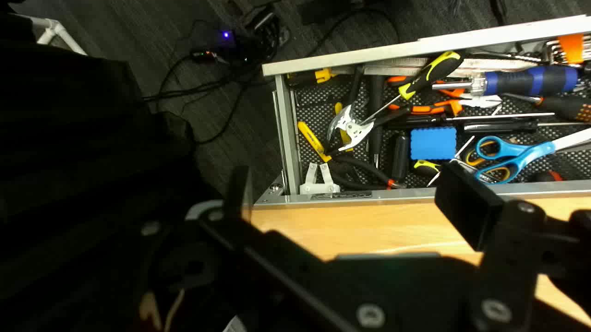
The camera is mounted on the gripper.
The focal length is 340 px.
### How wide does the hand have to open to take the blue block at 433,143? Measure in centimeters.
6.4 centimetres.

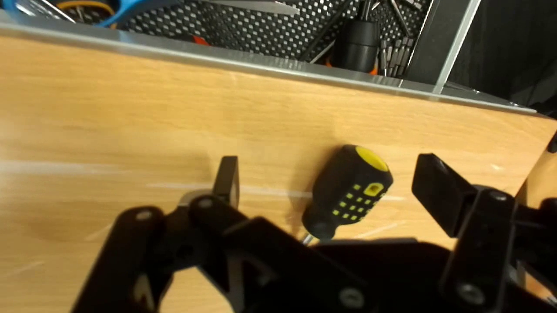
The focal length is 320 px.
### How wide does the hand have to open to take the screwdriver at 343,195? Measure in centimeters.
3.9 centimetres.

